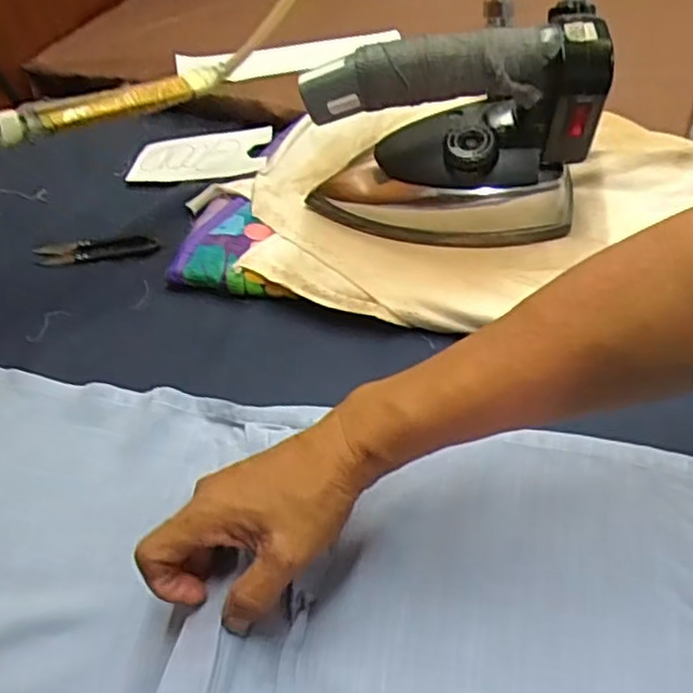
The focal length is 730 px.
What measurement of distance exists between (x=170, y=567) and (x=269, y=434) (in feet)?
0.41

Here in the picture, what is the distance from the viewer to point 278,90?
0.68 meters

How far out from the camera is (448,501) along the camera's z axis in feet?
1.34

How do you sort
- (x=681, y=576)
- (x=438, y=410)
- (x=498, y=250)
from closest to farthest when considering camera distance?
(x=438, y=410) < (x=681, y=576) < (x=498, y=250)

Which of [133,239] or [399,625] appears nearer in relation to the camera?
[399,625]

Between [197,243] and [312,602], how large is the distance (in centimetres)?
29.5

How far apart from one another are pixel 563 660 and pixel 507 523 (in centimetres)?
7.5

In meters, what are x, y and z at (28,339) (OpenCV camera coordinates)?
(-0.230, -0.005, 0.525)

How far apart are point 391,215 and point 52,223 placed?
29.4 centimetres

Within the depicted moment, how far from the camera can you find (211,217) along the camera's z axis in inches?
23.12

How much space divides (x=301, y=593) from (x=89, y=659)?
11.0 centimetres

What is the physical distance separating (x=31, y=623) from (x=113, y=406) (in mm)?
143

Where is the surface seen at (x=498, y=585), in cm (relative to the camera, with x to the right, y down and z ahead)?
(7.9, 12.5, 37.8)

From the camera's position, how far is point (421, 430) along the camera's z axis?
336 millimetres

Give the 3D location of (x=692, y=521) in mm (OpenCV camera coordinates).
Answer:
(189, 95, 396)

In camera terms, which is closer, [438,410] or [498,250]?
[438,410]

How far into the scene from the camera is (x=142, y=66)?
0.73 m

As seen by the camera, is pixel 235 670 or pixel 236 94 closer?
pixel 235 670

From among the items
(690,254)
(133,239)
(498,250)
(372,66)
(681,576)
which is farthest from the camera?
(133,239)

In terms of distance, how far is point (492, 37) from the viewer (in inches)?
17.80

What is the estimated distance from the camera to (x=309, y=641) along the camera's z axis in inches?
14.14

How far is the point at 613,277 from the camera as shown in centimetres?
31.3

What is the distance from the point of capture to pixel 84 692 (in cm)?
35.4
